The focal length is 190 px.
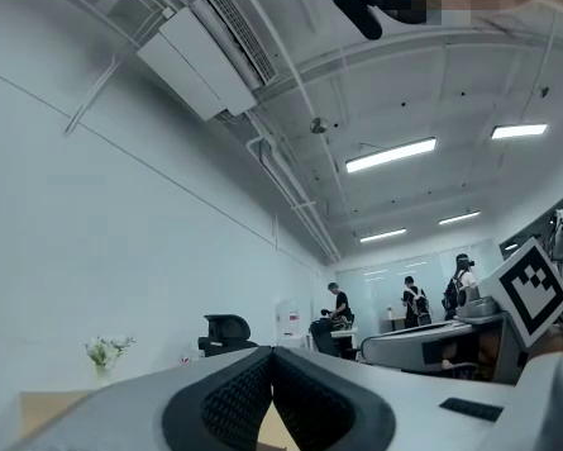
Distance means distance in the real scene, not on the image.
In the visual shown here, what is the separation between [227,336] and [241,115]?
1.926 metres

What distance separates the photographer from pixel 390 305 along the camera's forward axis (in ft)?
14.351

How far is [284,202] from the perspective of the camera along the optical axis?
377.6 centimetres

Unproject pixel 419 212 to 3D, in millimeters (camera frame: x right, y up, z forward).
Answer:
(3788, 454, 4736)

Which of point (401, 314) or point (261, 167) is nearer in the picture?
point (261, 167)

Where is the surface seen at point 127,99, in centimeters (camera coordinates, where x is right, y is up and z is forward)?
(-112.9, 100.2, 108.1)

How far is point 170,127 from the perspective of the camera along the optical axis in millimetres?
1466

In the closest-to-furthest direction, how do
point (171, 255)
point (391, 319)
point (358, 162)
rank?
point (171, 255) → point (358, 162) → point (391, 319)

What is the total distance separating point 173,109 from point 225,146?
2.661 feet

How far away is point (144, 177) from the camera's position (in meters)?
1.130

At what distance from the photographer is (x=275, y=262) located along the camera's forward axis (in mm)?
2646

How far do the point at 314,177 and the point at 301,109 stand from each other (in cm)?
160.7

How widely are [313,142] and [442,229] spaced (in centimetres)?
447.8

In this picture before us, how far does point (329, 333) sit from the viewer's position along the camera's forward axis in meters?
2.013

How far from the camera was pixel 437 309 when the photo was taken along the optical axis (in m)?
3.820

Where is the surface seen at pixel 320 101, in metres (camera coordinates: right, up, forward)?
(0.532, 1.655, 2.375)

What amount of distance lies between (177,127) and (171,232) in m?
1.036

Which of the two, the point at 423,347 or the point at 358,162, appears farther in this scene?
the point at 358,162

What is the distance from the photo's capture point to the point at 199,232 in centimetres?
148.6

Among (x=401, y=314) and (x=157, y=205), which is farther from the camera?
(x=401, y=314)

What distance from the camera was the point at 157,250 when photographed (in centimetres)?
108.0

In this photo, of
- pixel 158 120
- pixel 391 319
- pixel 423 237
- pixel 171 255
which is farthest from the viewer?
pixel 423 237

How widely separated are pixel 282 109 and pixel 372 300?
478.8 cm
